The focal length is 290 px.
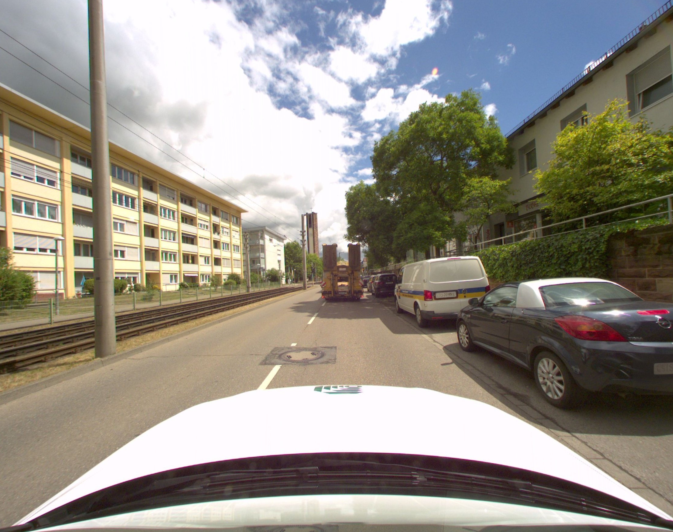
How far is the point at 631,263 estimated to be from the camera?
16.3 ft

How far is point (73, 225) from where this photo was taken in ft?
79.8

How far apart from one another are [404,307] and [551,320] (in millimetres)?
7493

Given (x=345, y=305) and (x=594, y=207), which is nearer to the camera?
(x=594, y=207)

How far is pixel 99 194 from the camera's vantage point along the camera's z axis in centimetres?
625

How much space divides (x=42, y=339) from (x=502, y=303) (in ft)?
43.1

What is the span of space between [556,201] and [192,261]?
46844mm

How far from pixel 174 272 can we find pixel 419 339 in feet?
122

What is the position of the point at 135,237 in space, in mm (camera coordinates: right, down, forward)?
(-21188, -2941, 30859)

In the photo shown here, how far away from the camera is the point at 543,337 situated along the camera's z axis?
11.2 feet

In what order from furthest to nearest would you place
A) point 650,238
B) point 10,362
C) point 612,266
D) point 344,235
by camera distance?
point 344,235 → point 10,362 → point 612,266 → point 650,238

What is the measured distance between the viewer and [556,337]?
10.7 feet

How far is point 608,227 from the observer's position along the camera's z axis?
17.5ft

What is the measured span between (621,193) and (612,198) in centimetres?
24

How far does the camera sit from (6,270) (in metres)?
14.1

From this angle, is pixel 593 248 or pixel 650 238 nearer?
pixel 650 238

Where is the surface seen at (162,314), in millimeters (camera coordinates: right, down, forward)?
(-9354, 2580, 15663)

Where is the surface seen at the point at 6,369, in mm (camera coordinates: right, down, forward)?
(-6622, 2056, 5778)

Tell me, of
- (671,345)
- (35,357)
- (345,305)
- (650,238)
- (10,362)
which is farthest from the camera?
(345,305)

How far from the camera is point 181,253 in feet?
124

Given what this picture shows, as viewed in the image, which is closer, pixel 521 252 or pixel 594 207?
pixel 594 207

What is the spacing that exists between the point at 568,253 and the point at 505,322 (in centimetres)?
322

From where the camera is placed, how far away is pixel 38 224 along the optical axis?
22.0m
